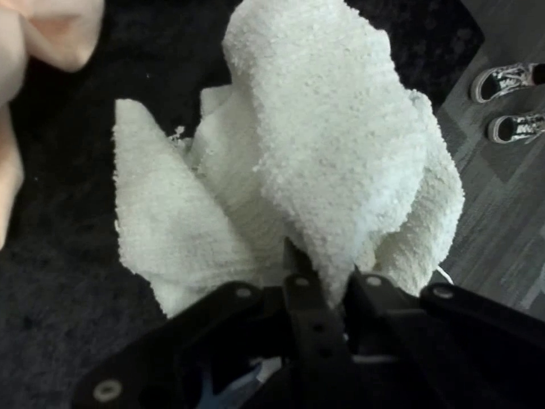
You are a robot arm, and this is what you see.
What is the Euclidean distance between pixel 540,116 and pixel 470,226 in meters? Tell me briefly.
Approximately 0.5 metres.
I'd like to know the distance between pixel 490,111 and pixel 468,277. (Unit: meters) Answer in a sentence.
That's roughly 0.7 metres.
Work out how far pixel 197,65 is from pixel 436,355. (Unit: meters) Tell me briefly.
approx 0.2 metres
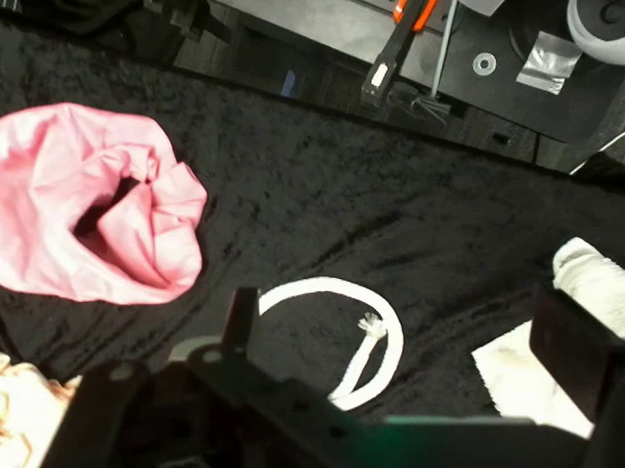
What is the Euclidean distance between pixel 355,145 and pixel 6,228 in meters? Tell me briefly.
Approximately 0.4 metres.
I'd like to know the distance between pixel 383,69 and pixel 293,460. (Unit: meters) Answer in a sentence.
That's roughly 0.4 metres.
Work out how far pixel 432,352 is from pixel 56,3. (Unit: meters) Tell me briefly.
approx 1.5 metres
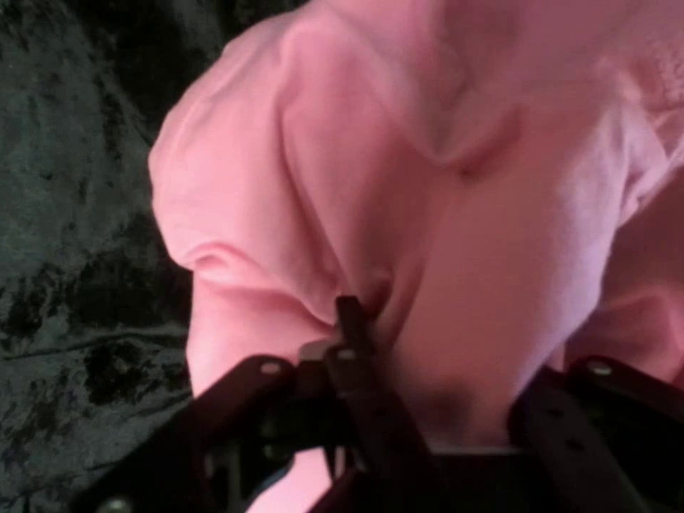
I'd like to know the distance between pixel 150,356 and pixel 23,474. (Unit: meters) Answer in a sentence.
That's roughly 0.1 metres.
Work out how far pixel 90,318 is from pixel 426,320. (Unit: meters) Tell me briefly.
approx 0.2 metres
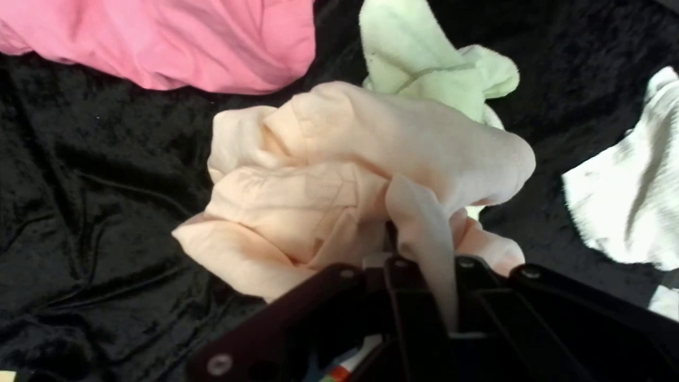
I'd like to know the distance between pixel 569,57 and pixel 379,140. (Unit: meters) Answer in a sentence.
That's roughly 0.3 metres.
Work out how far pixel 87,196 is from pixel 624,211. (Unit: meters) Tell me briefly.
approx 0.5 metres
